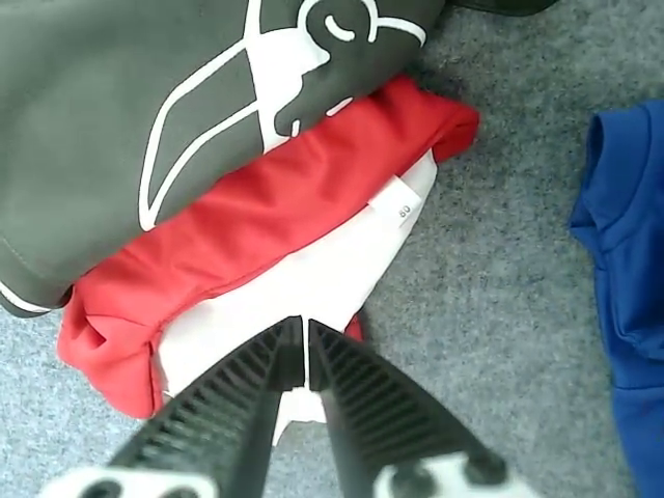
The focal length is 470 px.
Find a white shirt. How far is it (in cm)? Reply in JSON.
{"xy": [312, 274], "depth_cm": 19.1}
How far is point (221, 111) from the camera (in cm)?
16.1
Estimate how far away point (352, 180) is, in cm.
17.4
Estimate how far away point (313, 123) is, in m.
0.167
